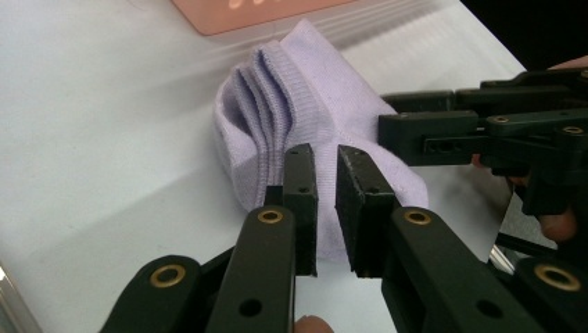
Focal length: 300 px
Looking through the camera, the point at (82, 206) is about 3.7 in away.
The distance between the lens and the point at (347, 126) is 4.7 in.
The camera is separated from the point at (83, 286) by 3.4 in.
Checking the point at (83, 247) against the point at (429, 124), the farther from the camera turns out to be the point at (429, 124).
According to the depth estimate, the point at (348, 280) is 4.9 in from the camera.
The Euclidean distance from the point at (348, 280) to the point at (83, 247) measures 3.8 in.
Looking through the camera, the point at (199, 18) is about 5.5 in away.
